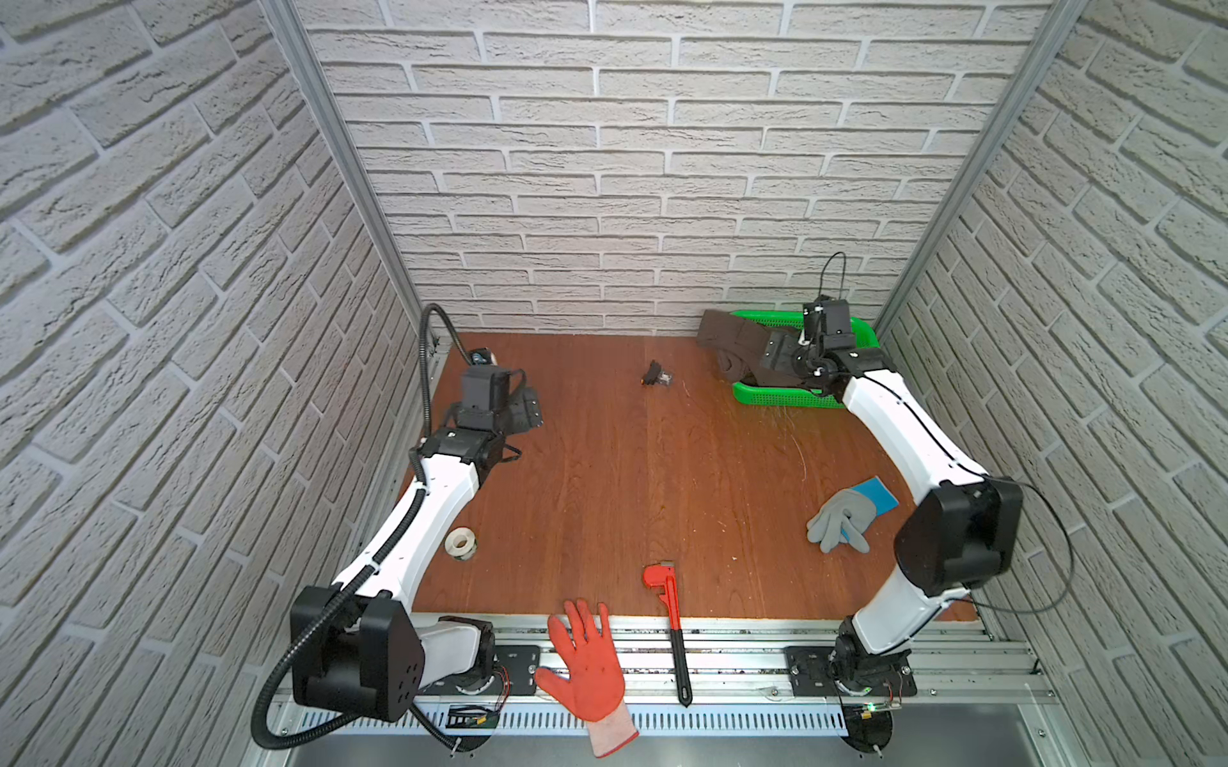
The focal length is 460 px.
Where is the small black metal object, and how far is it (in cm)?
(654, 375), 114.7 cm
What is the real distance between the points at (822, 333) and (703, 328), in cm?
44.9
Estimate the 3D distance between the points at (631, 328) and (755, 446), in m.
0.457
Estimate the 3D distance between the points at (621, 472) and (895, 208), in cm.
82.1
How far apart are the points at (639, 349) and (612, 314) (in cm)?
11.6
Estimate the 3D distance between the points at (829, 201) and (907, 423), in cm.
63.4
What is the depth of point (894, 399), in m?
0.567
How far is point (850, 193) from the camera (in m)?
0.974
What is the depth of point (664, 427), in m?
1.069
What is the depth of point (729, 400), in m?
1.123
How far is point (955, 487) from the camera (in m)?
0.472
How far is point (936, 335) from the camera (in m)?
1.036
